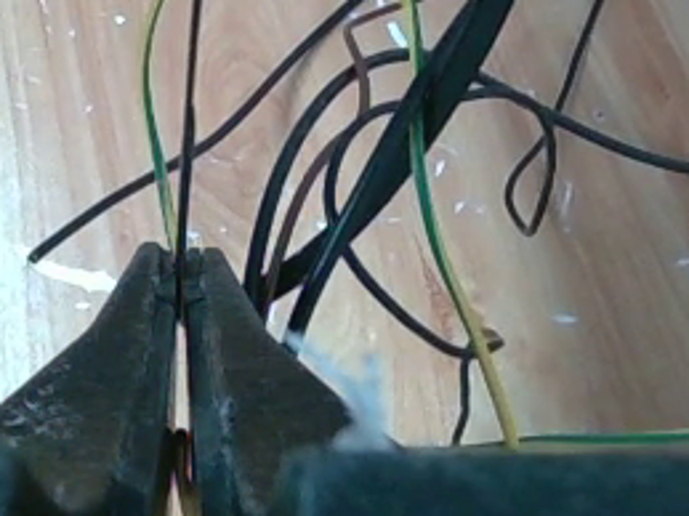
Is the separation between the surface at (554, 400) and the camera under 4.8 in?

No

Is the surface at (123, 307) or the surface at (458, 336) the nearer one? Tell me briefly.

The surface at (123, 307) is closer to the camera.

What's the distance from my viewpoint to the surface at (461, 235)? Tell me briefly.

About 10.2 in.

